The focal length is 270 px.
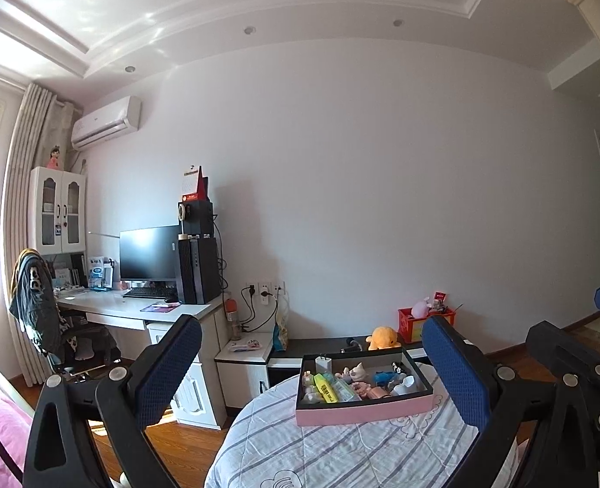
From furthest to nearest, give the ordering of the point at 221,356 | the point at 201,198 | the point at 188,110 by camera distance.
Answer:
the point at 188,110 → the point at 201,198 → the point at 221,356

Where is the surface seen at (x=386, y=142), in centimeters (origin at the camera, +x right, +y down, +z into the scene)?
(56.8, -67.0, 161.5)

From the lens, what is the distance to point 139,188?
1.768 meters

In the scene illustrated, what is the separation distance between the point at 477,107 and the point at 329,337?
6.763 feet

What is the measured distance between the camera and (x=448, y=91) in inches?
61.45

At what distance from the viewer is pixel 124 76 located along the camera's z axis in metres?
1.617

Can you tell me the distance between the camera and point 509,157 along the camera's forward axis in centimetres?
152.3

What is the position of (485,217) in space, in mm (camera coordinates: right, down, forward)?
(1312, -184, 1556)

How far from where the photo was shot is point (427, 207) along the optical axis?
5.236 feet

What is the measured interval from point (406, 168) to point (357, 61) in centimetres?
90.6

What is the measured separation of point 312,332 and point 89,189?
2273 mm

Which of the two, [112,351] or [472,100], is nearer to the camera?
[112,351]

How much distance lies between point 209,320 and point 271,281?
0.483m

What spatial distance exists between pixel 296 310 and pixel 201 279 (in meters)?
0.630

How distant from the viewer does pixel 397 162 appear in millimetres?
1610

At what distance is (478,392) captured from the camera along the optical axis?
0.061 metres

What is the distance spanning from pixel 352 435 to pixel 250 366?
1.019 metres

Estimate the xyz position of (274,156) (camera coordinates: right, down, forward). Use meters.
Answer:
(-0.170, -0.571, 1.674)

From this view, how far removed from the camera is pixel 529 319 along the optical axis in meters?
1.522

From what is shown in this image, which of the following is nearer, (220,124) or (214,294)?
(214,294)

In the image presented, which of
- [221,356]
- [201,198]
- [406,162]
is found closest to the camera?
[221,356]

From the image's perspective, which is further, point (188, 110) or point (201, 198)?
point (188, 110)

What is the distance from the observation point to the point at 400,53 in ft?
5.190
